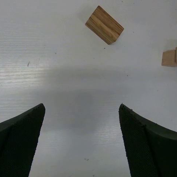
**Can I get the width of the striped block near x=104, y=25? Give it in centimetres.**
4 centimetres

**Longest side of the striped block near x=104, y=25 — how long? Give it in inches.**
2 inches

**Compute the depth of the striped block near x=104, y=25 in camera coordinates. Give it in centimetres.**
25 centimetres

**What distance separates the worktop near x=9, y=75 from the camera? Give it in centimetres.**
24 centimetres

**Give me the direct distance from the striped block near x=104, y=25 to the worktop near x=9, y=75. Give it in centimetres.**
18 centimetres

